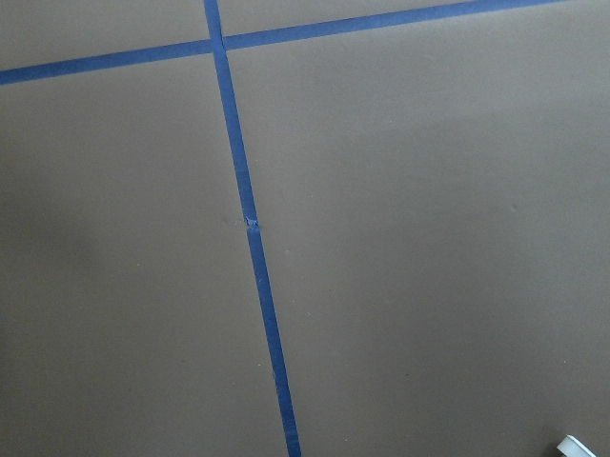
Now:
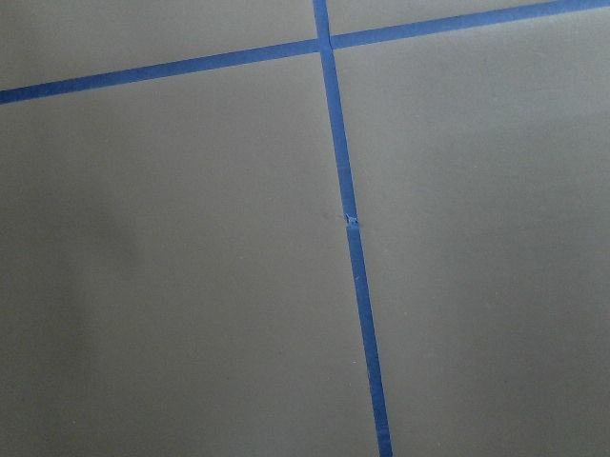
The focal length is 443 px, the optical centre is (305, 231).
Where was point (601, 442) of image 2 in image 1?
[499, 426]
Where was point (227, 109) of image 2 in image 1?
[117, 111]
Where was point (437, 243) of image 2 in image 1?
[338, 243]
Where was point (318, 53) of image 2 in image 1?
[211, 54]
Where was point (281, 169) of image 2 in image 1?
[177, 173]
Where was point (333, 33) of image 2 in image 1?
[225, 34]
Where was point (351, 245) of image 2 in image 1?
[252, 247]
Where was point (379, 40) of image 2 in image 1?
[273, 41]
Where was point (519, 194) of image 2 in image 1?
[414, 193]
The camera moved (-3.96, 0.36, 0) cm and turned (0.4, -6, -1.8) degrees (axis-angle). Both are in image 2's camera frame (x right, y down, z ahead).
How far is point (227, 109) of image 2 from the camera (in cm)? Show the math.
Same point in image 1: (117, 111)
Lens distortion: small
With the camera's turn undone = (117, 111) rotated by (-0.4, 6, 1.8) degrees = (173, 114)
Disparity in x = 173 - 227 = -54 px
Pixels from centre = 173 - 305 = -132 px
Depth = (focal length × move right - pixels from centre × move ahead) / disparity = (443 × (-3.96) - (-132) × 0) / (-54) = (-1754.28 - 0) / (-54) = -1754.28 / (-54) = 32.5 cm
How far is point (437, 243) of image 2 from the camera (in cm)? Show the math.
Same point in image 1: (338, 243)
Lens distortion: small
With the camera's turn undone = (338, 243) rotated by (-0.4, 6, 1.8) degrees = (385, 248)
Disparity in x = 385 - 437 = -52 px
Pixels from centre = 385 - 305 = 80 px
Depth = (focal length × move right - pixels from centre × move ahead) / disparity = (443 × (-3.96) - 80 × 0) / (-52) = (-1754.28 - 0) / (-52) = -1754.28 / (-52) = 33.7 cm
